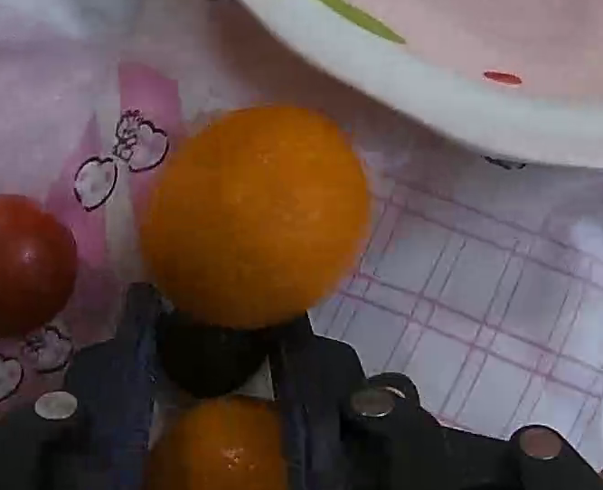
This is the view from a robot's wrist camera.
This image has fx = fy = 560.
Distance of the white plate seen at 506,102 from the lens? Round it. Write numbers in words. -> four inches
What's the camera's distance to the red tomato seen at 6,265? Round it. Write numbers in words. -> four inches
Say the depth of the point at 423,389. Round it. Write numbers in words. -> five inches
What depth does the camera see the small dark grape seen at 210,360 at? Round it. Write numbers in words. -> four inches
